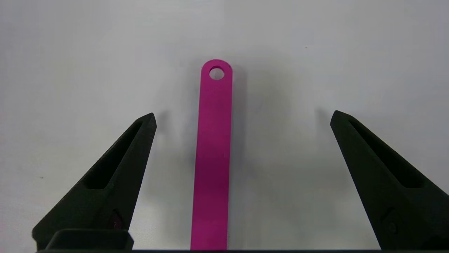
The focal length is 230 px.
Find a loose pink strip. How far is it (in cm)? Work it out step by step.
Position in the image: (213, 155)
Endpoints: (195, 154), (229, 155)
Span in pixels = √((229 − 195)² + (155 − 154)²) = 34 px
True span ≈ 2.0 cm
Depth = focal length × true span ÷ span in pixels = 230 × 2.0 ÷ 34 = 13.5 cm
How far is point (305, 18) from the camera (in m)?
0.17
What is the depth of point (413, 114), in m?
0.16
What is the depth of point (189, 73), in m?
0.16
